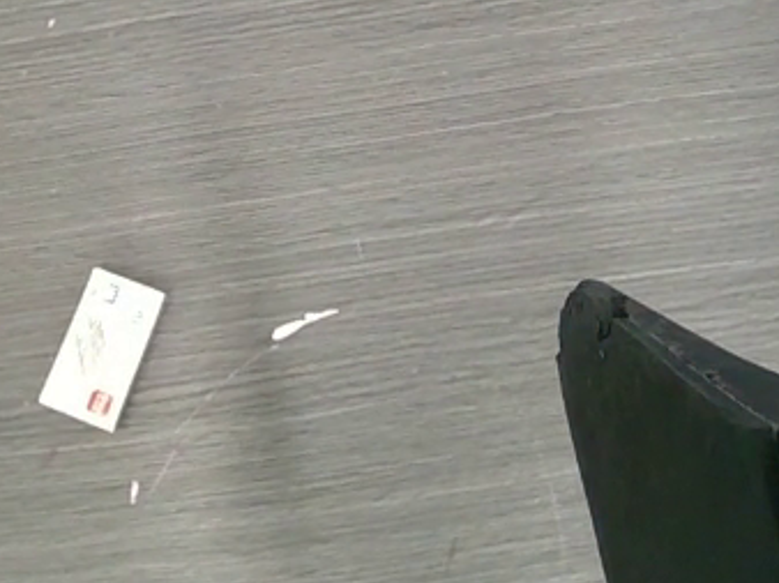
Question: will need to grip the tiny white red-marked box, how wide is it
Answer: around 1.2 inches

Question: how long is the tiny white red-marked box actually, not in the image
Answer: around 2.2 inches

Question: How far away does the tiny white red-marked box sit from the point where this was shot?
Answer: around 14.6 inches

